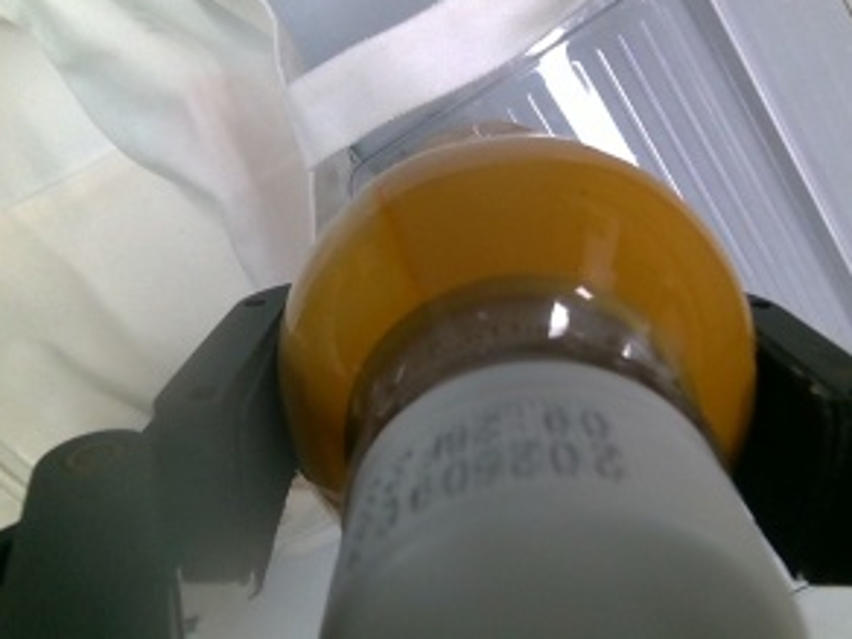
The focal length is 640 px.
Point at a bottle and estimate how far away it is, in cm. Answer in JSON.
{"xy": [517, 331], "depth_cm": 7.1}
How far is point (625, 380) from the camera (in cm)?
6.6
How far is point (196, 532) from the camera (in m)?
0.073
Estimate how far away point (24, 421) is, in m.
0.255
